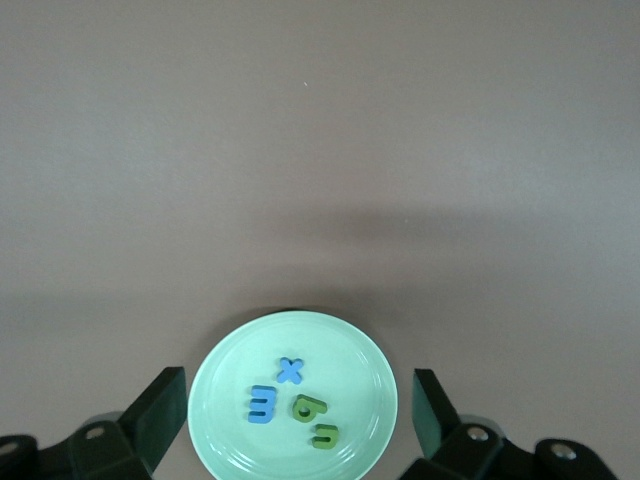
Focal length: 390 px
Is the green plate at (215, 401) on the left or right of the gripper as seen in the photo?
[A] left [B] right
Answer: [A]
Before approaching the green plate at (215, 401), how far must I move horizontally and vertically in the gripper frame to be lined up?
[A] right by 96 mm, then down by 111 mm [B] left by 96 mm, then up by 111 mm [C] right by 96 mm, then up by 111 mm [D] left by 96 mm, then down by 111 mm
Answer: [D]
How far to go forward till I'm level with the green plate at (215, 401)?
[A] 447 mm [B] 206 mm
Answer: [B]
